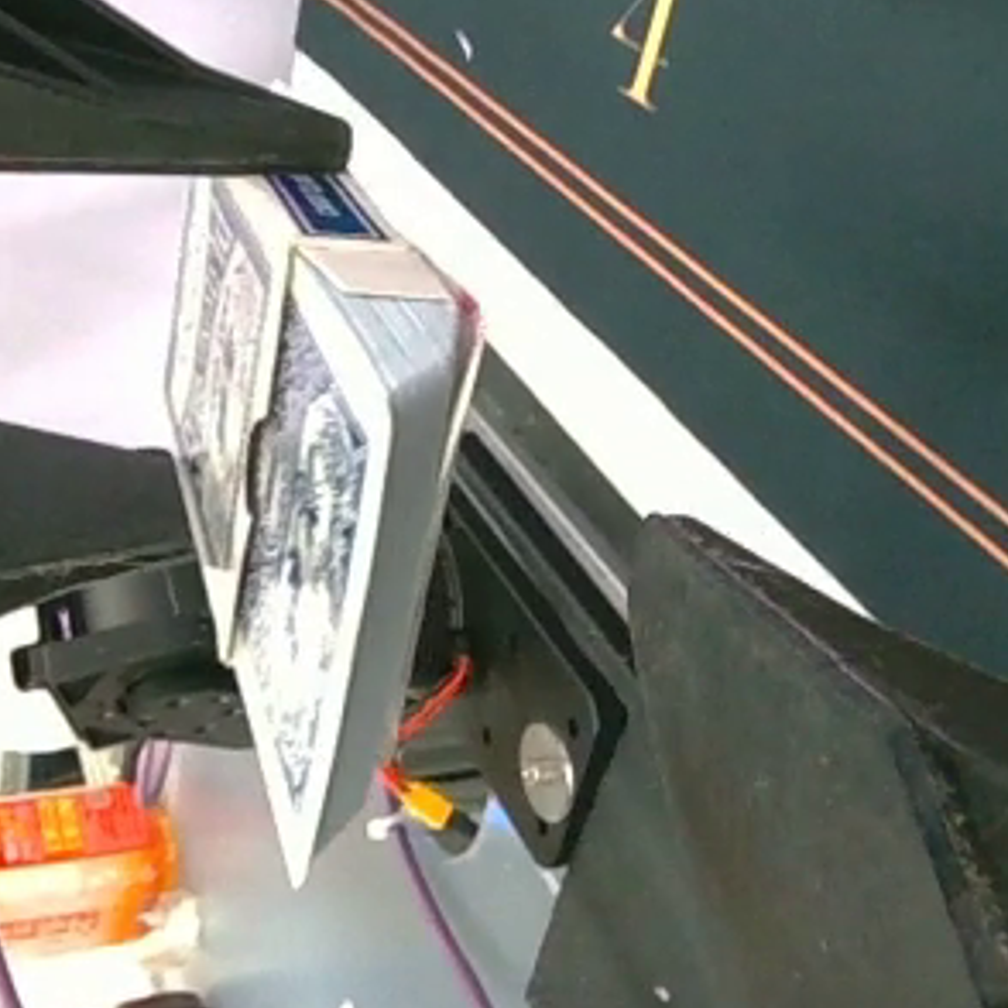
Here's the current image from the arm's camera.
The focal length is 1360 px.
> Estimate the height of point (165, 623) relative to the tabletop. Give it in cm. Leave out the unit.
11.9
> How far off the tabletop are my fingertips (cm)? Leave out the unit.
16.8
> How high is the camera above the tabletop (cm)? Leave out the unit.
21.7
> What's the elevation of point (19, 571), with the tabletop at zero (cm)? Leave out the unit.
18.6
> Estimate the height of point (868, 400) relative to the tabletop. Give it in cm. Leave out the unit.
0.0
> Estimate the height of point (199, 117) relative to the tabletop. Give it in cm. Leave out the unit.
16.2
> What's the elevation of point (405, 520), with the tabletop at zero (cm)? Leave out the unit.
15.7
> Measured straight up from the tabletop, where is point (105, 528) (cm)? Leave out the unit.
17.1
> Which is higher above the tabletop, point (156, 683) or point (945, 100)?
point (156, 683)
